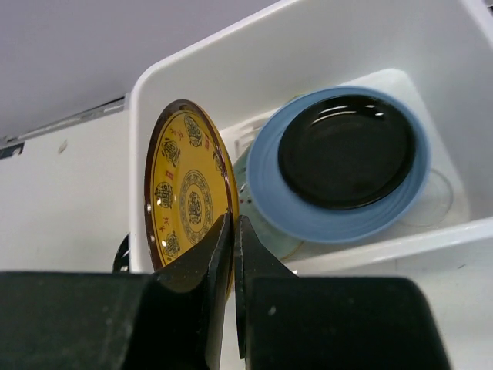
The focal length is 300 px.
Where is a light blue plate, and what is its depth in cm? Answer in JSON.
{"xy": [265, 188], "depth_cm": 35.8}
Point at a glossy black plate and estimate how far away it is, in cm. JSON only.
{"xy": [347, 149], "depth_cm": 32.9}
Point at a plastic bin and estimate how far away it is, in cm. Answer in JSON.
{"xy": [192, 70], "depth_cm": 36.9}
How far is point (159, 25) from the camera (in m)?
0.489
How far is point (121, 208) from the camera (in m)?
0.548
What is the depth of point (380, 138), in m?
0.319
